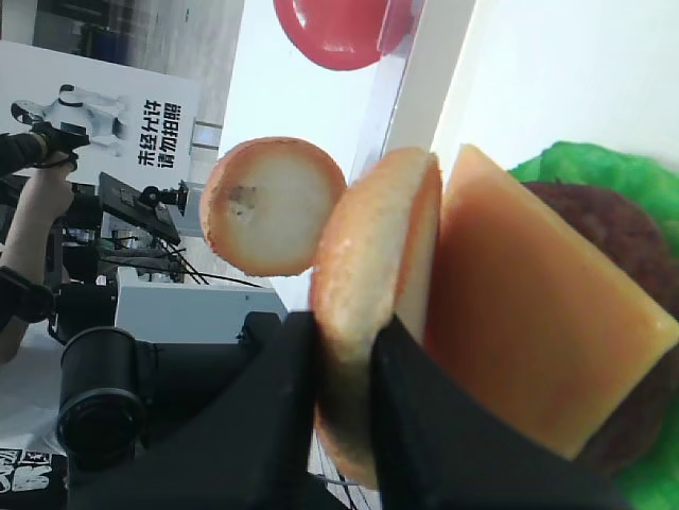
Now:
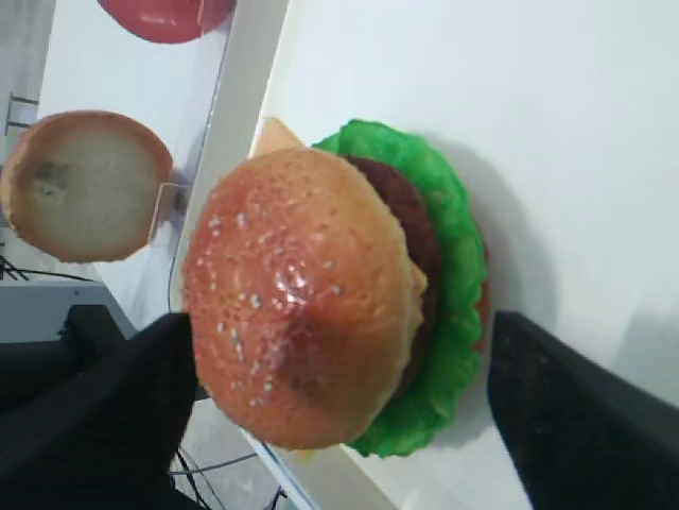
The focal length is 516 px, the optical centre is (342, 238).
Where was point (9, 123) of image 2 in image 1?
[192, 144]
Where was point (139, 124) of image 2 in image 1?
[317, 148]
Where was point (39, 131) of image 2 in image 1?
[234, 157]
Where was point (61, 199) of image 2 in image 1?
[248, 218]
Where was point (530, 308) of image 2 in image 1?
out of view
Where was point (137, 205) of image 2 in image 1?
[312, 224]
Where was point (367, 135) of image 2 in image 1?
[576, 158]
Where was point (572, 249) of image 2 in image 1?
out of view
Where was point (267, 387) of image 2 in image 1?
hidden
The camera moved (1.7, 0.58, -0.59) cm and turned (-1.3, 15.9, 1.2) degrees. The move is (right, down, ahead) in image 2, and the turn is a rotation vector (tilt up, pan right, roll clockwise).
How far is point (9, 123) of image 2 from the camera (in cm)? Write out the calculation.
In image 1: (192, 144)
Lens distortion: small
With the camera's turn undone = (192, 144) rotated by (1.3, -15.9, -1.2) degrees = (14, 124)
Shift in x = 14 - 9 = 5 px, too small to triangulate
Depth ≈ 237.7 cm
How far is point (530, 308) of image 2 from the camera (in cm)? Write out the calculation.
In image 1: out of view, so can't triangulate
Depth ≈ 17.0 cm
